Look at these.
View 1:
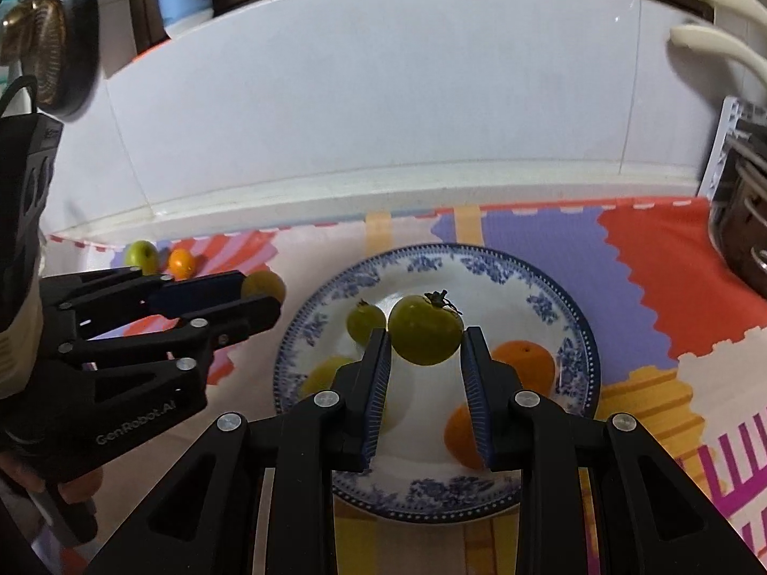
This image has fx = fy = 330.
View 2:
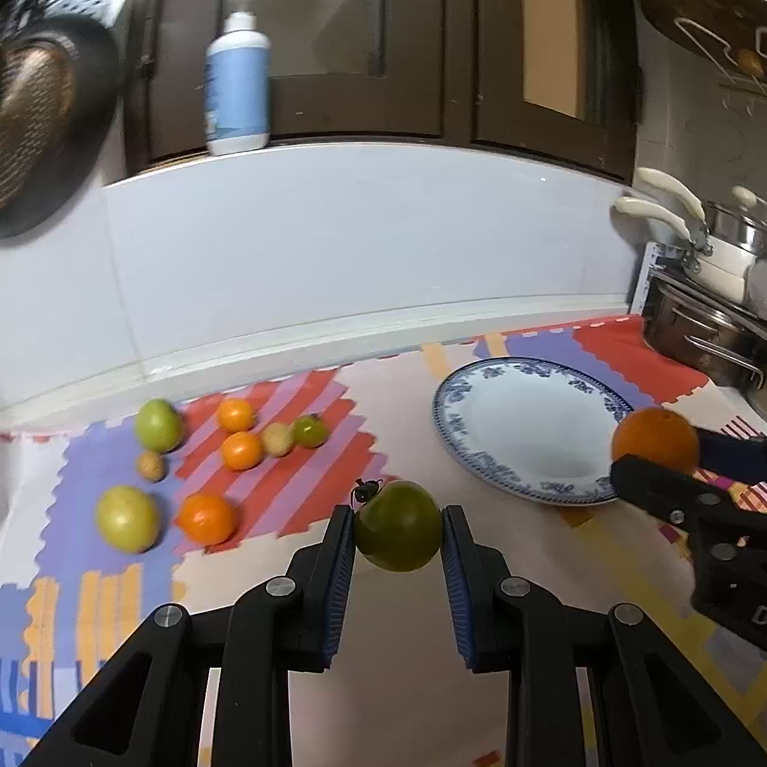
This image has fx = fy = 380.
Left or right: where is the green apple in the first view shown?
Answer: left
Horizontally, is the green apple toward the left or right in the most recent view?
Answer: left
